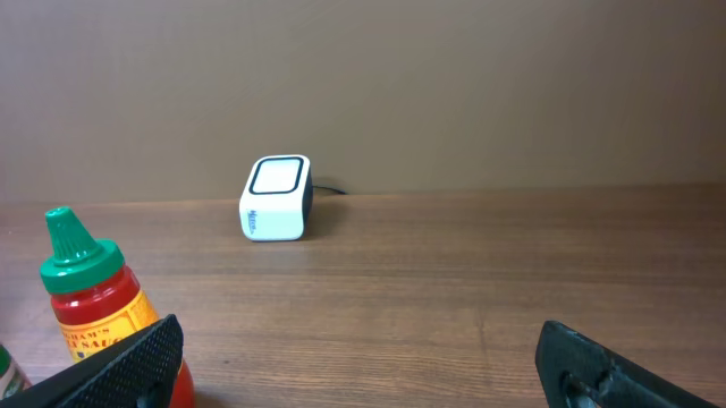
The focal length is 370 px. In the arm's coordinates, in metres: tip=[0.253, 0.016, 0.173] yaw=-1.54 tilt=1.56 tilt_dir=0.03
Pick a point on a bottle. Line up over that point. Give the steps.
Bottle: pixel (102, 306)
Spot straight below the gripper: below the image
Error right in the image ≈ -0.153 m
Error up in the image ≈ 0.093 m
Image right, in the arm's axes = (cos(yaw), sin(yaw)) = (cos(-1.54), sin(-1.54)) = (0.031, -1.000)
Image up, in the arm's axes = (-sin(yaw), cos(yaw)) = (1.000, 0.031)
Move = error right * image right + error up * image up = -0.153 * (0.031, -1.000) + 0.093 * (1.000, 0.031) = (0.088, 0.156) m
New position = tip + move = (0.253, 0.016) + (0.088, 0.156) = (0.341, 0.172) m
Length of the move = sqrt(0.088^2 + 0.156^2) = 0.179 m
Lined up to begin with (within 0.02 m)? 0.179 >= 0.02, so no
